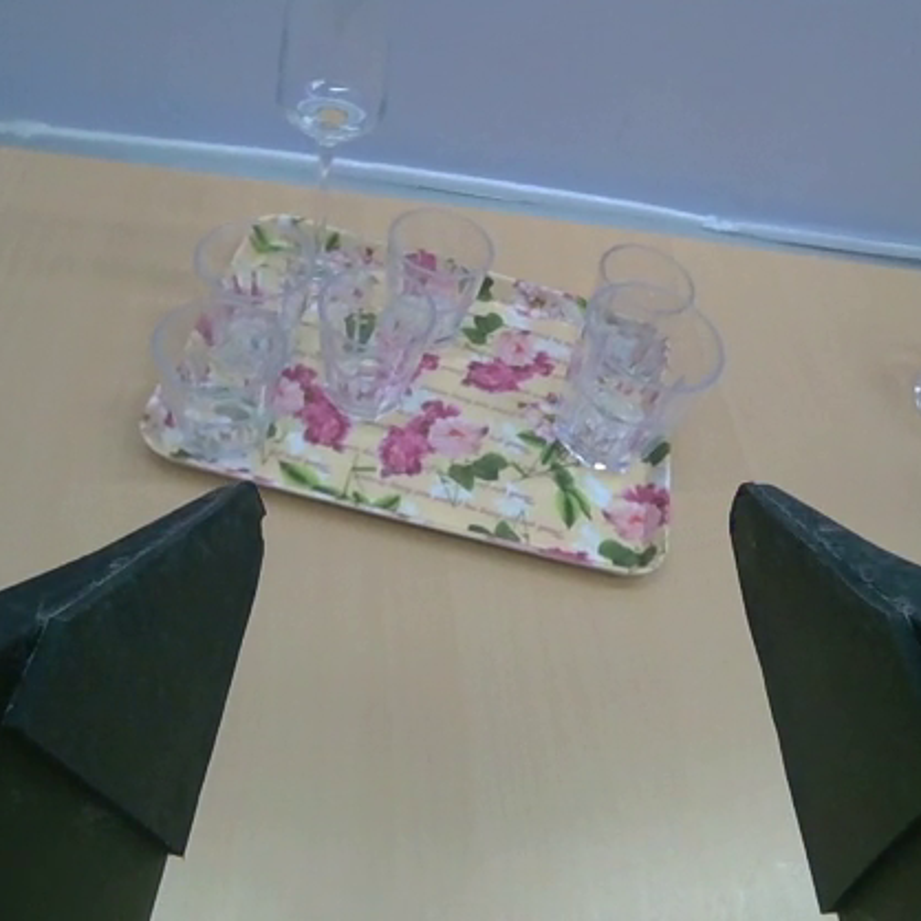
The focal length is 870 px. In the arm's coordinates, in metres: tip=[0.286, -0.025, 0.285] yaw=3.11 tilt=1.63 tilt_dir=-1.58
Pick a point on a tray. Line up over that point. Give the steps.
Tray: pixel (481, 490)
Where the gripper would land: (349, 896)
Offset right in the image ≈ 0.044 m
Offset up in the image ≈ 0.209 m
Image right, in the arm's axes = (cos(yaw), sin(yaw)) = (cos(3.11), sin(3.11)) = (-1.000, 0.032)
Image up, in the arm's axes = (-sin(yaw), cos(yaw)) = (-0.032, -1.000)
Move = offset right · image right + offset up · image up = 0.044 · (-1.000, 0.032) + 0.209 · (-0.032, -1.000) = (-0.051, -0.208) m
Target = tip + move = (0.286, -0.025) + (-0.051, -0.208) = (0.235, -0.233) m
Length of the move = √((-0.051)² + (-0.208)²) = 0.214 m
Lined up before the move (within 0.02 m)? 0.214 ≥ 0.02, so no
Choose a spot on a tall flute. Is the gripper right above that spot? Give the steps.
Tall flute: pixel (338, 29)
Where the gripper would land: (349, 896)
Offset right in the image ≈ -0.072 m
Offset up in the image ≈ 0.344 m
Image right, in the arm's axes = (cos(yaw), sin(yaw)) = (cos(3.11), sin(3.11)) = (-1.000, 0.032)
Image up, in the arm's axes = (-sin(yaw), cos(yaw)) = (-0.032, -1.000)
Move = offset right · image right + offset up · image up = -0.072 · (-1.000, 0.032) + 0.344 · (-0.032, -1.000) = (0.061, -0.346) m
Target = tip + move = (0.286, -0.025) + (0.061, -0.346) = (0.347, -0.371) m
Length of the move = √(0.061² + (-0.346)²) = 0.351 m
Lined up (within 0.02 m)? 0.351 ≥ 0.02, so no
